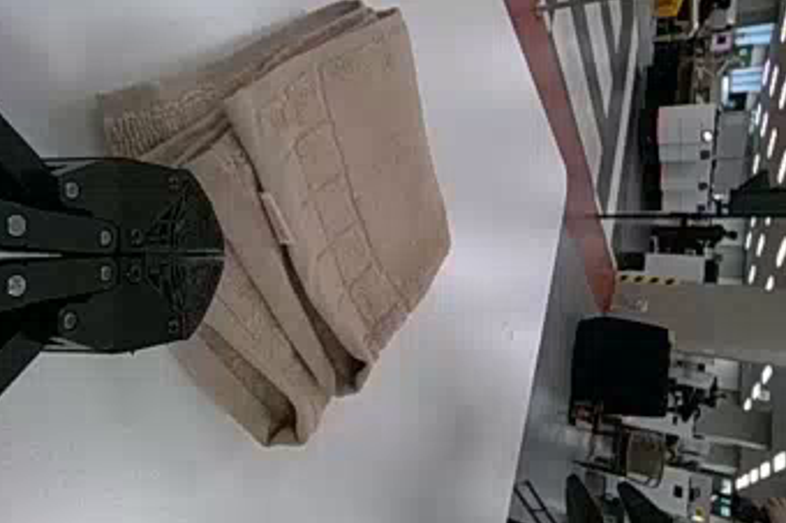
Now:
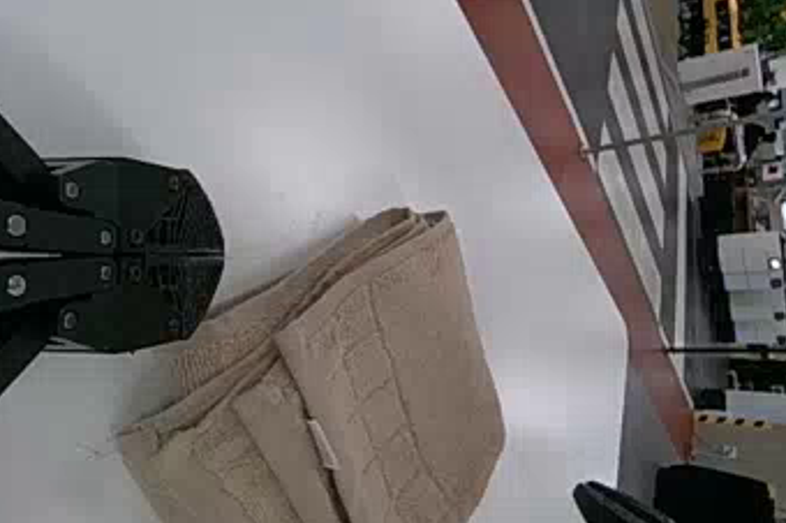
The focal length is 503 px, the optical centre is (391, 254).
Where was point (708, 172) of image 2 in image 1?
[660, 40]
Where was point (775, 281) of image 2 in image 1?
[704, 152]
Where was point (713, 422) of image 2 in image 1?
[631, 281]
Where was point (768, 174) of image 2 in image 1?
[716, 44]
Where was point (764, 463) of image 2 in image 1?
[668, 314]
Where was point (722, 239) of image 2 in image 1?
[663, 110]
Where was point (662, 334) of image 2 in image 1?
[597, 201]
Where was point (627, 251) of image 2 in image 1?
[573, 118]
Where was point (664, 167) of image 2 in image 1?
[618, 31]
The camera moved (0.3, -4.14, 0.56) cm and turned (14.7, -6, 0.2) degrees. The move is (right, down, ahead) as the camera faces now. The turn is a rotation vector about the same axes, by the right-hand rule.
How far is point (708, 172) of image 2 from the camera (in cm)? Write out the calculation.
In image 1: (660, 40)
Lens distortion: small
Corrected for the turn = (660, 40) rotated by (-14.7, 6, -0.2) degrees = (708, 171)
Parallax in y = 171 - 172 = -1 px, too small to triangulate
Depth: about 740.8 cm
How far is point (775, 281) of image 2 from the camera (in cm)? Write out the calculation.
In image 1: (704, 152)
Lens distortion: small
Corrected for the turn = (704, 152) rotated by (-14.7, 6, -0.2) degrees = (775, 279)
Parallax in y = 279 - 281 = -2 px, too small to triangulate
Depth: about 661.2 cm
